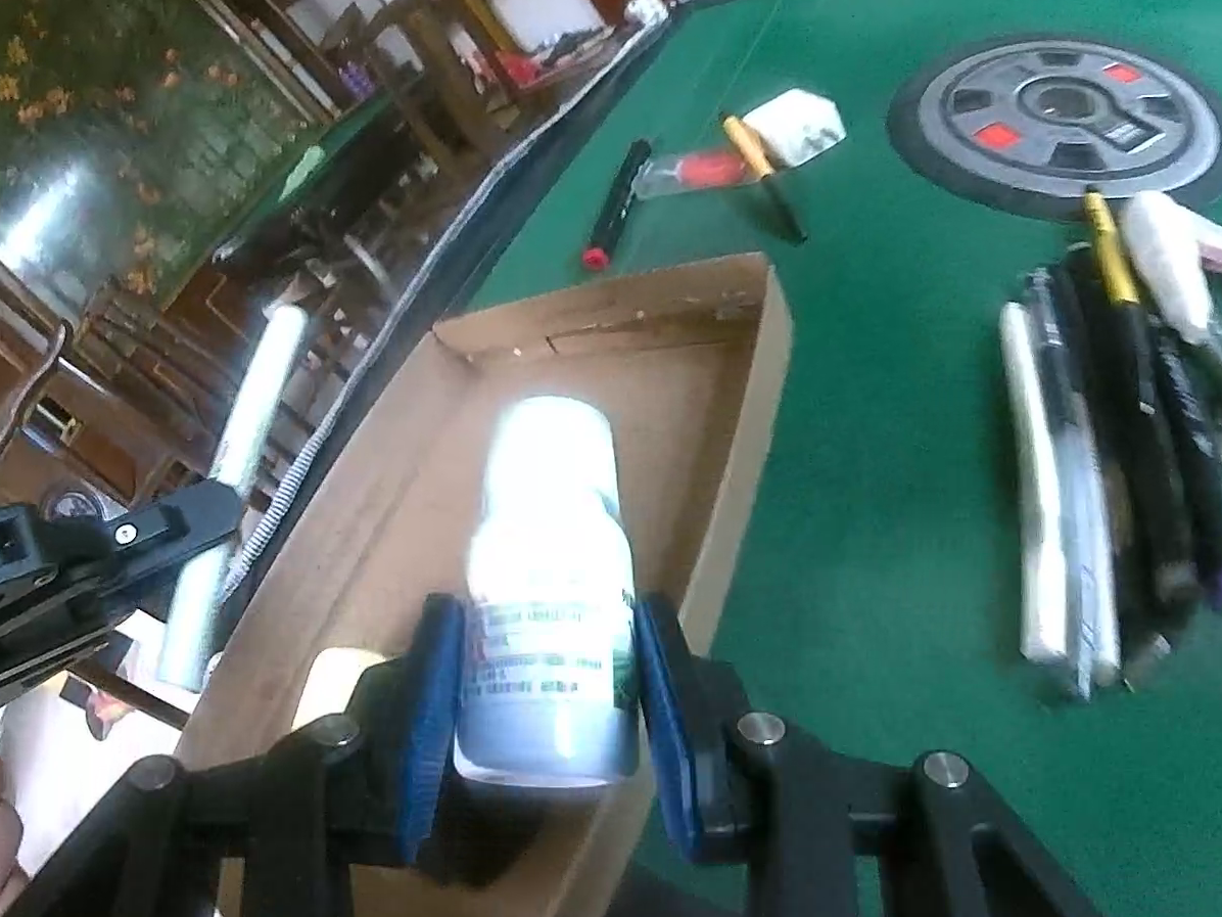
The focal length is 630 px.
* **the white bottle seen at (550, 690) aperture needed:** 2.9 cm
* **estimated depth of the white bottle seen at (550, 690):** 9.7 cm
